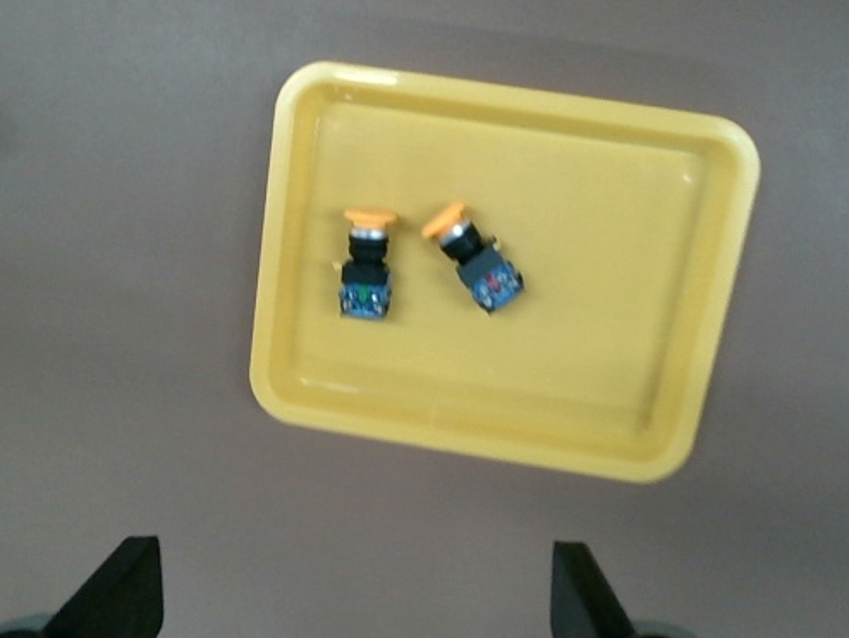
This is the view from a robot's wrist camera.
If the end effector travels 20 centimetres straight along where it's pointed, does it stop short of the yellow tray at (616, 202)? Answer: Yes.
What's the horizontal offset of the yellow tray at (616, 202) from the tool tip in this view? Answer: 6.5 inches to the right, approximately.
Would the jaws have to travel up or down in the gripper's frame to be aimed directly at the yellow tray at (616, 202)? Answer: Go up.
